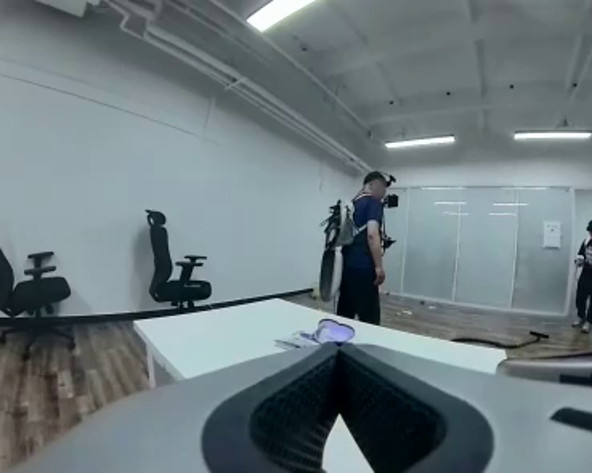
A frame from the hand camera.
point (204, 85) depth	266 cm
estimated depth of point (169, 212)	253 cm
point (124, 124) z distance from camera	209 cm
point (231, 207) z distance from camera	311 cm
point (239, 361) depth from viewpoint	50 cm
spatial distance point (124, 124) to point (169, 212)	101 cm
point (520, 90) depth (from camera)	234 cm
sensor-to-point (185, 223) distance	267 cm
